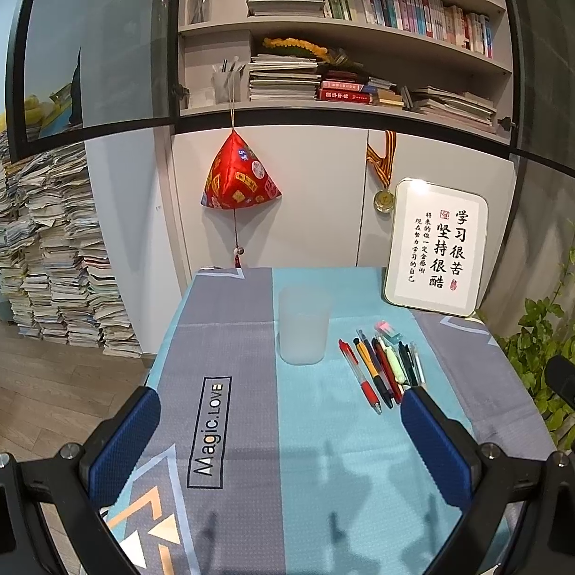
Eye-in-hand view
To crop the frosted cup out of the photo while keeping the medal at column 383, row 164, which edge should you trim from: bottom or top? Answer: bottom
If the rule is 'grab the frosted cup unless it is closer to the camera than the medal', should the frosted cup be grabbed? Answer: no
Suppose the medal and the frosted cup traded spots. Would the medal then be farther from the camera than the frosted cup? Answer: no
